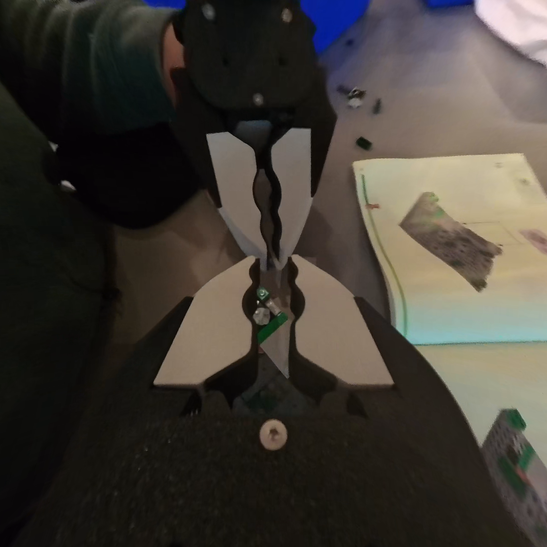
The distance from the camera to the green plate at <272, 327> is 18.5 centimetres.
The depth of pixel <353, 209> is 22.9 centimetres.
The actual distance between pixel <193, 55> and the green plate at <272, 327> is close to 17.4 centimetres.
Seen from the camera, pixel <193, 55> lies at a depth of 11.7 centimetres.
